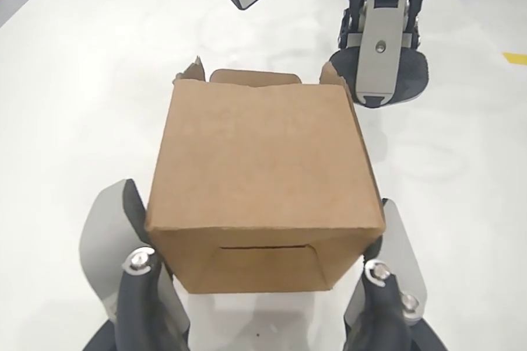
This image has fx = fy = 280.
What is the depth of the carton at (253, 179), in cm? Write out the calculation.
Actual size ≈ 8.1 cm
Edges: (154, 176), (375, 183)
Apparent size = √((375 − 154)² + (183 − 176)²) = 221 px
Depth = focal length × actual size ÷ apparent size = 280 × 8.1 ÷ 221 = 10.3 cm
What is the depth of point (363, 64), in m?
0.148
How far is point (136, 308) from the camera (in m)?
0.071
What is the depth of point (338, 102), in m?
0.127
